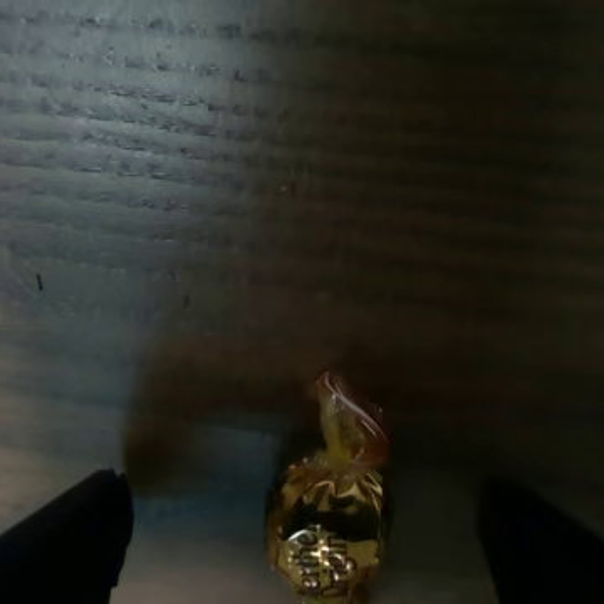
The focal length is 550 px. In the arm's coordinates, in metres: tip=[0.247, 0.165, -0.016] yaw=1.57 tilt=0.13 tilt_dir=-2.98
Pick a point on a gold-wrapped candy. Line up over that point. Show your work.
Gold-wrapped candy: at (328, 497)
Where the gripper would land: (314, 475)
Error right in the image ≈ 0.002 m
Error up in the image ≈ 0.005 m, ignoring height (the point only appears below the landing spot because of the viewpoint)
Image right, in the arm's axes = (cos(yaw), sin(yaw)) = (cos(1.57), sin(1.57)) = (0.001, 1.000)
Image up, in the arm's axes = (-sin(yaw), cos(yaw)) = (-1.000, 0.001)
Move = error right * image right + error up * image up = 0.002 * (0.001, 1.000) + 0.005 * (-1.000, 0.001) = (-0.005, 0.002) m
Goal = tip + move = (0.247, 0.165) + (-0.005, 0.002) = (0.242, 0.167) m
Distance to move = sqrt((-0.005)^2 + 0.002^2) = 0.005 m
Already lined up (within 0.02 m)? 0.005 < 0.02, so yes
